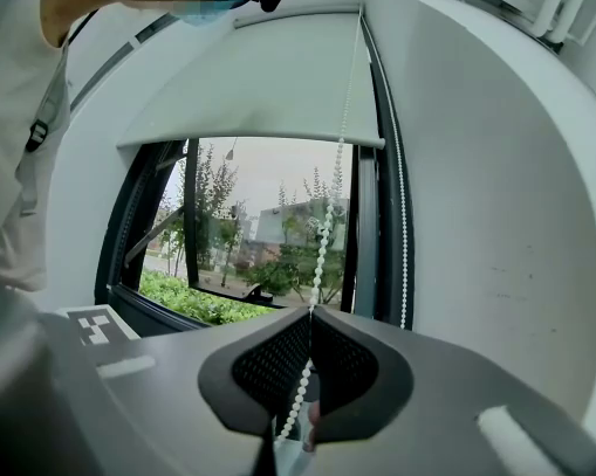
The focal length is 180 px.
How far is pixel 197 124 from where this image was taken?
1.140ft

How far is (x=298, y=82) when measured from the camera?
346 mm

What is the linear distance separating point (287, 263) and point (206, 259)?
34.1 centimetres

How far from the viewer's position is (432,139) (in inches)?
6.52

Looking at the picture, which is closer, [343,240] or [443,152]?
[443,152]

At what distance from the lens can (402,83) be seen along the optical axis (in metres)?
0.236

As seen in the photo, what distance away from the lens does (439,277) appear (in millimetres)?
155

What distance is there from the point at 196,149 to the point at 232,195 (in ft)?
0.839

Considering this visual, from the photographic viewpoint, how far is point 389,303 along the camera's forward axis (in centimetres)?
22.9

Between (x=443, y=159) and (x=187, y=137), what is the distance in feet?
1.617

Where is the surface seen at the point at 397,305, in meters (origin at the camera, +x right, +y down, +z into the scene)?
(0.138, 0.098, 0.219)

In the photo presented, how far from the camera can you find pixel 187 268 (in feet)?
2.277

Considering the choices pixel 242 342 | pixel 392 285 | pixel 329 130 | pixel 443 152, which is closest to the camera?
pixel 242 342

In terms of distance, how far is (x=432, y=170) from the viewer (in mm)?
173

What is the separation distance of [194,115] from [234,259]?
49.1 centimetres

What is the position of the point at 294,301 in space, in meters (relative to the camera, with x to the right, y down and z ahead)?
(-0.015, 0.231, 0.629)

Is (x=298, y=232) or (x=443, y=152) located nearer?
(x=443, y=152)

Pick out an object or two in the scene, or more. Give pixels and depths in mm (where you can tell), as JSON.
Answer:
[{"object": "bead chain", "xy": [329, 206]}, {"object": "white roller blind", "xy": [254, 82], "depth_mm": 362}]
